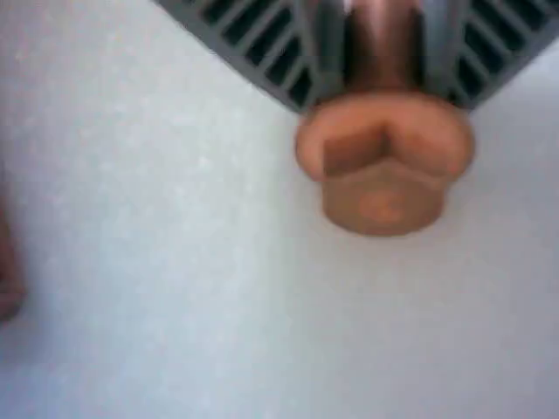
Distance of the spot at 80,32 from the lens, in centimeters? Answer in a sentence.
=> I'd say 12.2 centimetres.
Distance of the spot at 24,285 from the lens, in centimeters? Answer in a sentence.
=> I'd say 15.8 centimetres.
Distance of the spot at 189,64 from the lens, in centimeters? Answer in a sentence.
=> I'd say 12.5 centimetres.
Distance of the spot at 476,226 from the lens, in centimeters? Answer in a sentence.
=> I'd say 14.6 centimetres.
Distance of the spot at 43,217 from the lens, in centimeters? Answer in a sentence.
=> I'd say 14.7 centimetres.
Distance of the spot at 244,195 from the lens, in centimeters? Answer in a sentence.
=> I'd say 14.3 centimetres.
